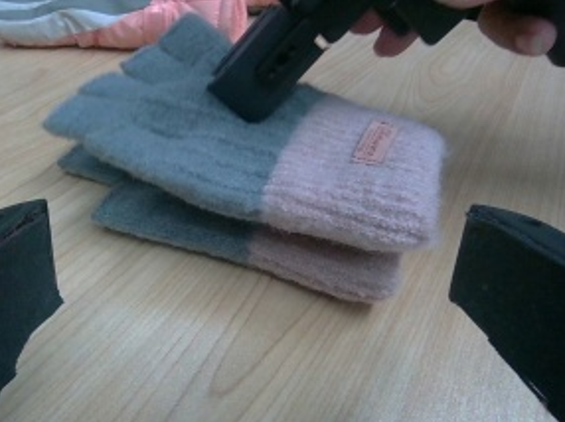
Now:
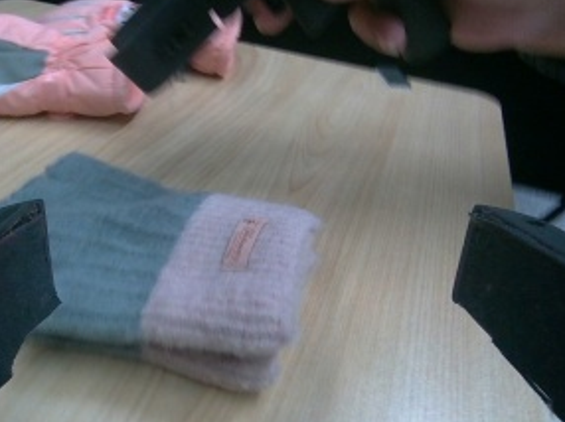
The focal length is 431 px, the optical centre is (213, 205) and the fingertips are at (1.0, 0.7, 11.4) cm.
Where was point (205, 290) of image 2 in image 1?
[335, 177]
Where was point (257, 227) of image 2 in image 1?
[393, 129]
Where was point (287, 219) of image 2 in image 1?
[423, 130]
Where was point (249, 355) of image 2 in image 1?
[380, 249]
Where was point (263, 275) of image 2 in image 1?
[403, 173]
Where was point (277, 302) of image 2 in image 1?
[421, 200]
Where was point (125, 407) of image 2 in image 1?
[227, 312]
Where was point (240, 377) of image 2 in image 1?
[356, 284]
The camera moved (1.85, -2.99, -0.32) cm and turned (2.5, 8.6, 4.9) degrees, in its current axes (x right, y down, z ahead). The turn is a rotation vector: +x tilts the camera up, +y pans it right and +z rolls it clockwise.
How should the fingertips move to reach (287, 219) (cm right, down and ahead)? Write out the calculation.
Same point in image 1: (423, 130)
Lens distortion: small
Corrected for the turn = (423, 130) rotated by (-2.5, -8.6, -4.9) degrees = (341, 139)
Parallax in y = 139 − 219 = -80 px
Pixels from centre = 139 − 205 = -66 px
Depth = (focal length × move down − pixels from centre × move ahead) / parallax = (431 × (-2.99) − (-66) × (-0.32)) / (-80) = (-1288.69 − 21.12) / (-80) = -1309.81 / (-80) = 16.4 cm
Right of the camera = (x − centre x) × depth / focal length = (287 − 213) × 16.4 / 431 = 2.8 cm
Down from the camera = (y − centre y) × depth / focal length = (219 − 205) × 16.4 / 431 = 0.5 cm
Offset = (right, down, depth) − fingertips = (2.8, 0.5, 16.4) − (1.0, 0.7, 11.4) = (1.8, -0.2, 5.0) cm
Between the fingers? no
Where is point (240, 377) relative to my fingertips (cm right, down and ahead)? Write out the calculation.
Same point in image 1: (356, 284)
Lens distortion: small
Corrected for the turn = (356, 284) rotated by (-2.5, -8.6, -4.9) degrees = (295, 291)
Parallax in y = 291 − 377 = -86 px
Pixels from centre = 291 − 205 = 86 px
Depth = (focal length × move down − pixels from centre × move ahead) / parallax = (431 × (-2.99) − 86 × (-0.32)) / (-86) = (-1288.69 − (-27.52)) / (-86) = -1261.17 / (-86) = 14.7 cm
Right of the camera = (x − centre x) × depth / focal length = (240 − 213) × 14.7 / 431 = 0.9 cm
Down from the camera = (y − centre y) × depth / focal length = (377 − 205) × 14.7 / 431 = 5.9 cm
Offset = (right, down, depth) − fingertips = (0.9, 5.9, 14.7) − (1.0, 0.7, 11.4) = (-0.1, 5.2, 3.3) cm
Between the fingers? no
